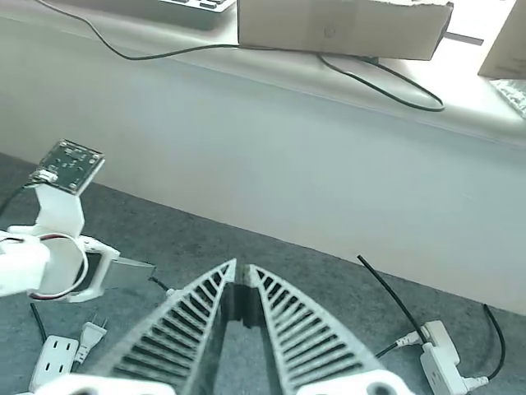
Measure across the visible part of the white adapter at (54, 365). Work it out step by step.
Real size ~ 3.0 cm
Edges: (38, 360), (69, 371)
Size in pixels = sqrt((69 - 38)**2 + (371 - 360)**2) = 33 px
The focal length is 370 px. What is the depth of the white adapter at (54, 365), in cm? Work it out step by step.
Distance from the camera = focal length * real size / size in pixels = 370 * 3.0 / 33 = 33.6 cm
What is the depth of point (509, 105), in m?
0.325
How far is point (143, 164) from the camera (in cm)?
52.0
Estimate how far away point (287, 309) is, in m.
0.106
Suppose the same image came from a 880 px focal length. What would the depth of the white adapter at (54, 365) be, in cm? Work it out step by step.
Distance from the camera = focal length * real size / size in pixels = 880 * 3.0 / 33 = 80.0 cm
